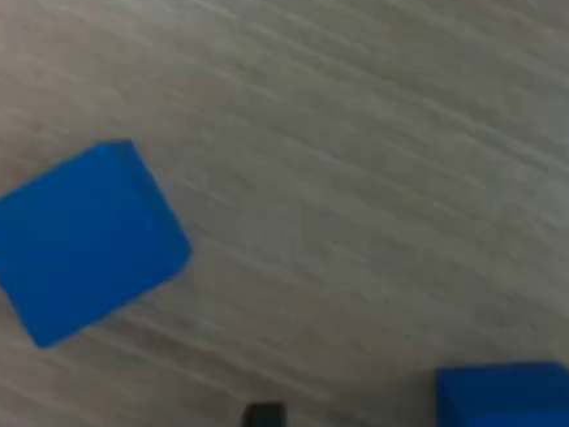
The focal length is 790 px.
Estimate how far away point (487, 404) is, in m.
0.143
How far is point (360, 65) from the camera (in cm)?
15.8
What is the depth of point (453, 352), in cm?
16.3
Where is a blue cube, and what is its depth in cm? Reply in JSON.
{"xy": [86, 237], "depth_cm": 12.9}
